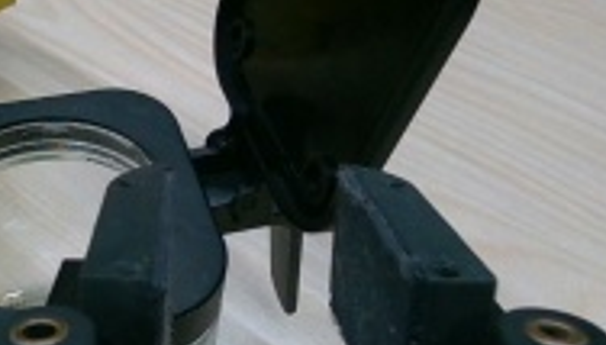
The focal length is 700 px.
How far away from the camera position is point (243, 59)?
171 millimetres

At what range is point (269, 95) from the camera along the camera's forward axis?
161 millimetres

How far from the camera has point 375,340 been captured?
0.088m

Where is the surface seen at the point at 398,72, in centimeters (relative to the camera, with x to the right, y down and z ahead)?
(1.5, -1.6, 11.9)

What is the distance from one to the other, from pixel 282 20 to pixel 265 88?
1.7 cm

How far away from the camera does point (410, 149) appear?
30.8cm

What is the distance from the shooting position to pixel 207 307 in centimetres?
13.3

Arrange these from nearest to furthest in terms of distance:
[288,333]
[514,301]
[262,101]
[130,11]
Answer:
1. [262,101]
2. [288,333]
3. [514,301]
4. [130,11]

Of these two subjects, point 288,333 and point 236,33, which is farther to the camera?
point 288,333

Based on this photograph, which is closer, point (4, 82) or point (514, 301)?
point (514, 301)

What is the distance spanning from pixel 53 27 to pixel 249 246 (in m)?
0.162

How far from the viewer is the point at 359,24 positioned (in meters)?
0.128

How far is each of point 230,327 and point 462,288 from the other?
0.165 meters

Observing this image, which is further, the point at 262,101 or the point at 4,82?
the point at 4,82

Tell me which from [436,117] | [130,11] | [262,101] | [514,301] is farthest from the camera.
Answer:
[130,11]

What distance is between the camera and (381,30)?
0.123 meters

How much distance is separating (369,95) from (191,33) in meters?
0.254

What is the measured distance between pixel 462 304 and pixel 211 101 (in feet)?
0.806

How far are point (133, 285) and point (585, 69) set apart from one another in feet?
1.127

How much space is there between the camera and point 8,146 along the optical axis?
0.171 metres

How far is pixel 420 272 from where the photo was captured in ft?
0.254

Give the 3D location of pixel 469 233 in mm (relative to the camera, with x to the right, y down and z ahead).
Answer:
(62, 23, 279)

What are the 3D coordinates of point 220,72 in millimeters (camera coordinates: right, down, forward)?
(-21, -25, 176)
